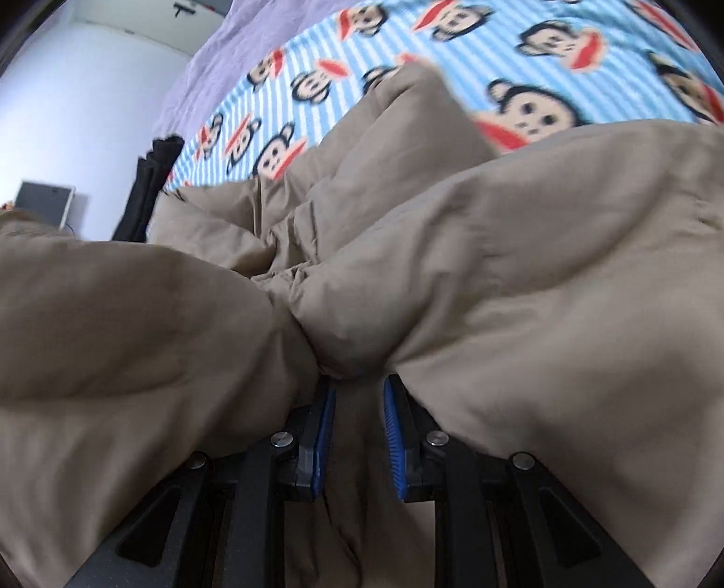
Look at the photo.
What is the depth value of the surface at (355, 89)? Answer in cm. Answer: 21.7 centimetres.
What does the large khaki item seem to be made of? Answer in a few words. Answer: Smooth woven fabric
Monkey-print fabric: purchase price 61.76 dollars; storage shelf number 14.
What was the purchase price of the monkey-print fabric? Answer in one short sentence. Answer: The purchase price was 61.76 dollars.
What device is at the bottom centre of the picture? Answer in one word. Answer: Gripper
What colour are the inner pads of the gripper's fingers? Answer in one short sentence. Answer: The inner pads are blue.
